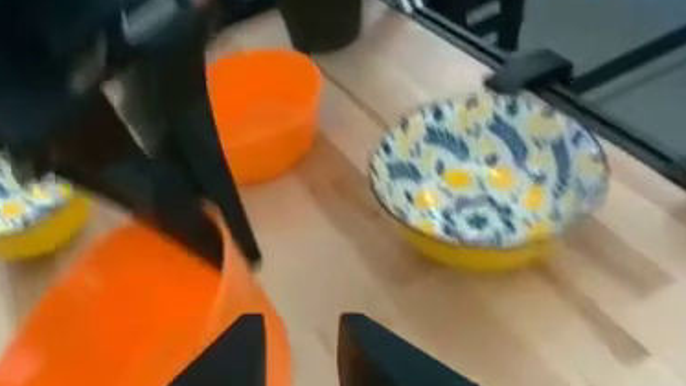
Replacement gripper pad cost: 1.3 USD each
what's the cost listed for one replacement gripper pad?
1.3 USD
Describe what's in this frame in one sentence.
A dark robot gripper is at the rim of an orange bowl, with another orange bowl and patterned yellow bowls nearby.
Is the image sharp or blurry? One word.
Blurry
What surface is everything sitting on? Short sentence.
It's all on a light wood-look tabletop.
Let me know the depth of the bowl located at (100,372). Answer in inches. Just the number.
8.4
